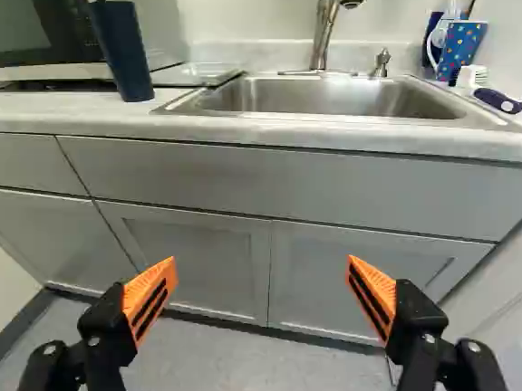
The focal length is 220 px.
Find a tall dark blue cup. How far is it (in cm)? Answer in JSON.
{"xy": [122, 50], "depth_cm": 42.1}
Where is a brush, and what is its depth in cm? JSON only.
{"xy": [498, 100], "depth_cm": 41.2}
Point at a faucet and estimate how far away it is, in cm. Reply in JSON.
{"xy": [327, 23], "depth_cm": 60.8}
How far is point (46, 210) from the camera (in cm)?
64.4
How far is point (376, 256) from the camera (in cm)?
56.5
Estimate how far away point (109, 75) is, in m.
0.538
